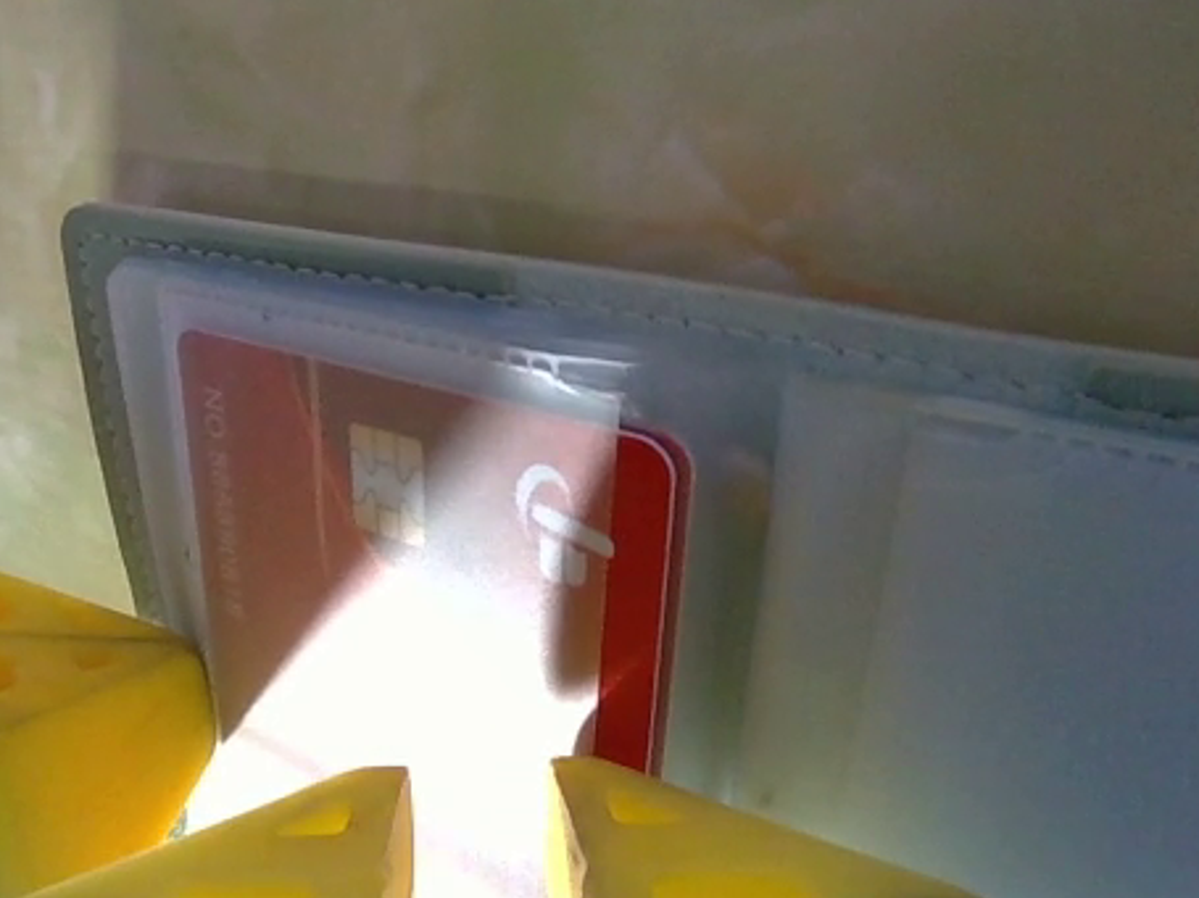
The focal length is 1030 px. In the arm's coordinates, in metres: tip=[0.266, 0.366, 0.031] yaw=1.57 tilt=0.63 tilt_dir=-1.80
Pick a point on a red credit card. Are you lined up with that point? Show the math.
Red credit card: at (649, 567)
Where the gripper would land if lowered straight down: (519, 773)
Gap right in the picture ≈ 0.013 m
Gap up in the picture ≈ 0.025 m
Picture right, in the arm's axes = (cos(yaw), sin(yaw)) = (cos(1.57), sin(1.57)) = (0.001, 1.000)
Picture up, in the arm's axes = (-sin(yaw), cos(yaw)) = (-1.000, 0.001)
Move = gap right * picture right + gap up * picture up = 0.013 * (0.001, 1.000) + 0.025 * (-1.000, 0.001) = (-0.025, 0.013) m
Target = tip + move = (0.266, 0.366) + (-0.025, 0.013) = (0.241, 0.379) m
Length of the move = sqrt((-0.025)^2 + 0.013^2) = 0.028 m
Lined up (within 0.02 m)? 0.028 >= 0.02, so no
